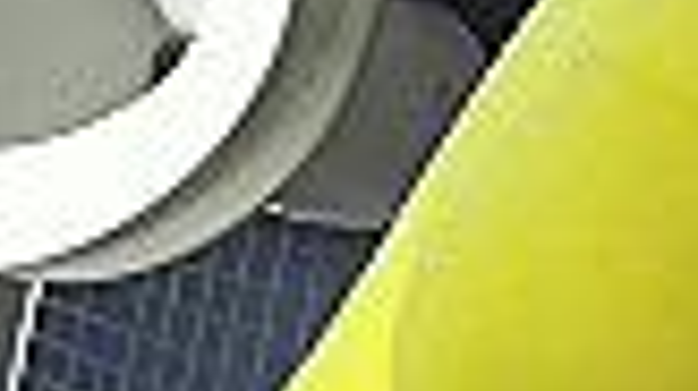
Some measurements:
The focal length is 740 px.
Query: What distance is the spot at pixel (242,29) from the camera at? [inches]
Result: 14.2
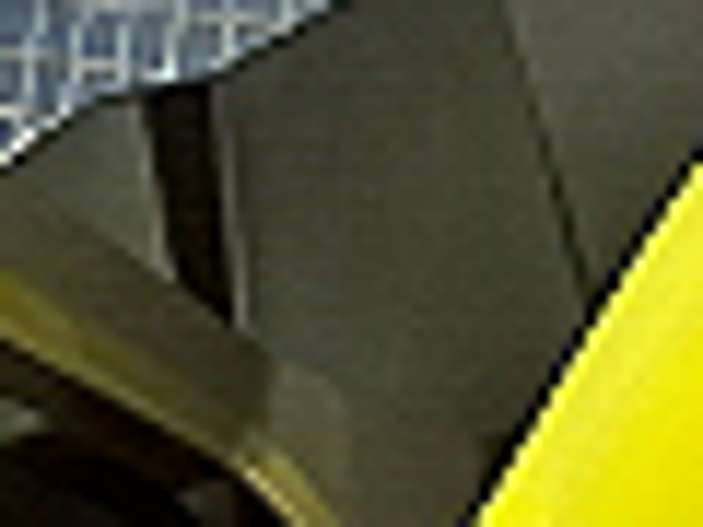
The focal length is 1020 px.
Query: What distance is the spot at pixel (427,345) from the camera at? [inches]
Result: 17.5
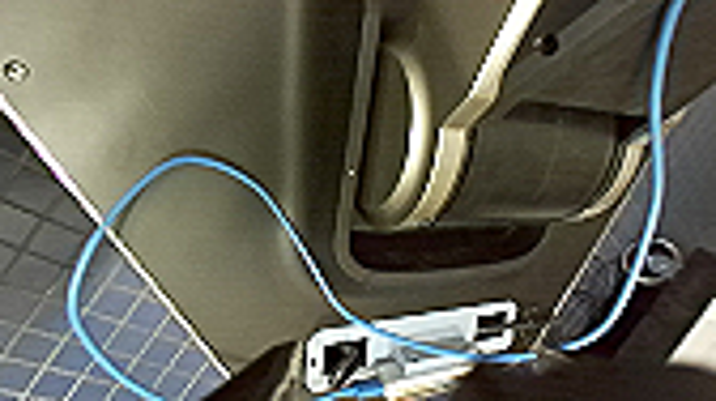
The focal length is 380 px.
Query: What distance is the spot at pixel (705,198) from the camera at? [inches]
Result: 44.2
